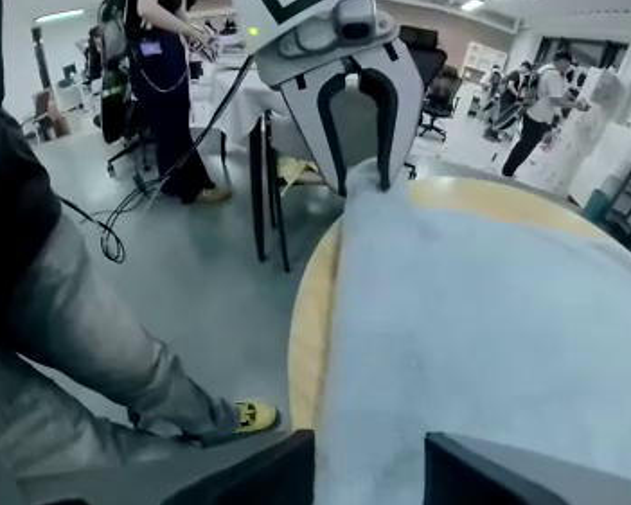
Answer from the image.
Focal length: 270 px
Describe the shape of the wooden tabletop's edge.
Curved and rounded

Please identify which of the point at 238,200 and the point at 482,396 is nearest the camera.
The point at 482,396, I think.

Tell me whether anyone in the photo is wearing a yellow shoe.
Yes, the person at the left is wearing a yellow shoe.

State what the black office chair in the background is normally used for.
It is normally used for sitting on, such as while working at a desk.

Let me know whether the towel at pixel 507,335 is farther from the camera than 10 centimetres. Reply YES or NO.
YES.

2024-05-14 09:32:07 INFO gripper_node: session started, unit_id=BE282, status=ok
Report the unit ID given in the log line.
BE282

